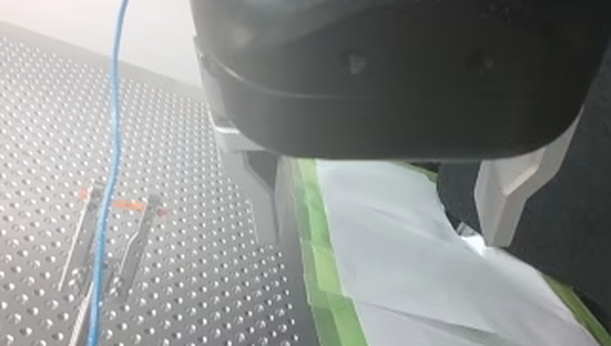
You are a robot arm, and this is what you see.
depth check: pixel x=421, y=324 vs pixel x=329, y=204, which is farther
pixel x=329, y=204

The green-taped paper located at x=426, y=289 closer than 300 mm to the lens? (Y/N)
N

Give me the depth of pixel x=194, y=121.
801 mm

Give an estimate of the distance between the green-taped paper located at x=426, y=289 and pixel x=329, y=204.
170 mm

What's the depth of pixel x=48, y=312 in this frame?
413 mm

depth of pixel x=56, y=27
1226 mm

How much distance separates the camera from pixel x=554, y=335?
695 mm

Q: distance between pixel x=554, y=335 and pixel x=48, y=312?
575 mm

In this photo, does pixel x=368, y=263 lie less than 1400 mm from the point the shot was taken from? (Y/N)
Y

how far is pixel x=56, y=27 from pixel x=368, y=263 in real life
900 mm

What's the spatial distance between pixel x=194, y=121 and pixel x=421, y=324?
413 mm

